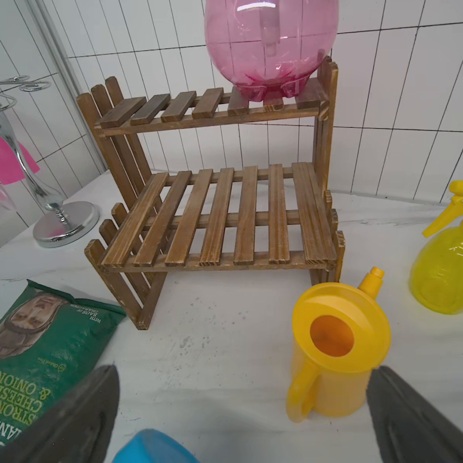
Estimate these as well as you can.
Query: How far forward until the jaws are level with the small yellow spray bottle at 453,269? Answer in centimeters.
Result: 22.3 centimeters
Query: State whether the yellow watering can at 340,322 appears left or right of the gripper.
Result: Right
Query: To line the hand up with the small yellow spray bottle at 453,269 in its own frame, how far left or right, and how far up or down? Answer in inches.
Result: Right by 10.8 inches; down by 4.1 inches
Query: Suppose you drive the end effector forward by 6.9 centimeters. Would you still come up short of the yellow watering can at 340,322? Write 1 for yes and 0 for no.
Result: 1
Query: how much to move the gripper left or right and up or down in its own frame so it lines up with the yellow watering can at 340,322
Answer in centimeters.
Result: Right by 9.9 centimeters; down by 11.0 centimeters
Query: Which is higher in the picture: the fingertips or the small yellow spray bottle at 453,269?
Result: The small yellow spray bottle at 453,269
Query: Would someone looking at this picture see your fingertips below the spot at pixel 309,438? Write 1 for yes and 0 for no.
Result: 0
